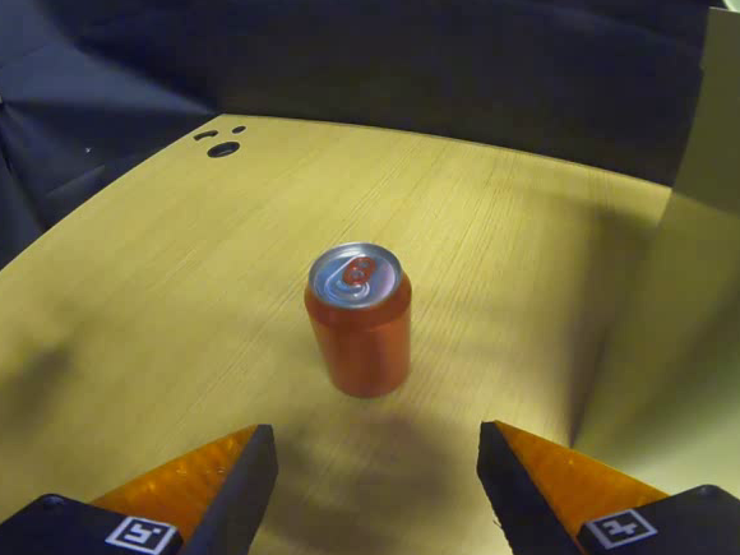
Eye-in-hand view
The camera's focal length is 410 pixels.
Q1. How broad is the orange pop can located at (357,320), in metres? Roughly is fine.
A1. To grasp the orange pop can located at (357,320), the gripper must open about 0.06m.

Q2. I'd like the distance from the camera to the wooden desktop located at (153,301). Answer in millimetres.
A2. Relative to the camera, the wooden desktop located at (153,301) sits at a depth of 382mm.

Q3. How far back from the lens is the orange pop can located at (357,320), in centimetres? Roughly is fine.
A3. The camera is separated from the orange pop can located at (357,320) by 22cm.

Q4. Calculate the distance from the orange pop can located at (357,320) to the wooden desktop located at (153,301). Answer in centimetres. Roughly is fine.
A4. The wooden desktop located at (153,301) lies at a distance from the orange pop can located at (357,320) of about 27cm.

